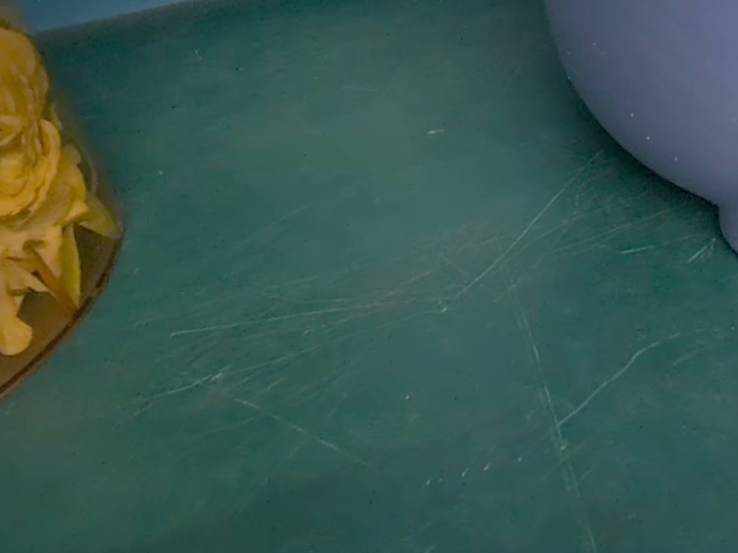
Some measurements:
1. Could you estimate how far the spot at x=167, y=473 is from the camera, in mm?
213 mm.
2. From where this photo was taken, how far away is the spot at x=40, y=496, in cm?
Depth: 22.0 cm.
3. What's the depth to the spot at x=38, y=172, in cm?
It's about 22.7 cm away.
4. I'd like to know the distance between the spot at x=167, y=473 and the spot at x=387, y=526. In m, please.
About 0.061 m.
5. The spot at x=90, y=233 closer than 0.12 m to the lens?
no
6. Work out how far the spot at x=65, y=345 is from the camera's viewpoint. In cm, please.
24.8 cm from the camera.
